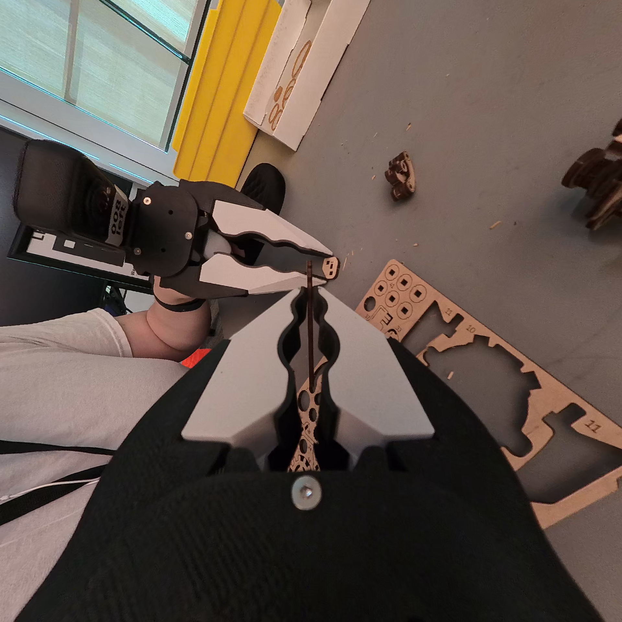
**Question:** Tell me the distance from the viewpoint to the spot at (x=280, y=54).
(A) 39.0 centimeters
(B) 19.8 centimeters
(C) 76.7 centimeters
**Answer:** A

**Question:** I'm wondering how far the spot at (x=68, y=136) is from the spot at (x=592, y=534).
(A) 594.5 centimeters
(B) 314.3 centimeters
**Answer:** B

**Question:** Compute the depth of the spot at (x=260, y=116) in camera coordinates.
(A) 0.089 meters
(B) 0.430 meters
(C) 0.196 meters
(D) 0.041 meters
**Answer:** B

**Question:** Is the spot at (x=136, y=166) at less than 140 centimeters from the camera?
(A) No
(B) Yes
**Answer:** A

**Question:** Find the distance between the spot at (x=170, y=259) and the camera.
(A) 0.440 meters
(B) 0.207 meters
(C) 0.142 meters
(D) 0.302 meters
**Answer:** B

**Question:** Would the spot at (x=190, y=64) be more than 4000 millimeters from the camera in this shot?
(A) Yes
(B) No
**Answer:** B

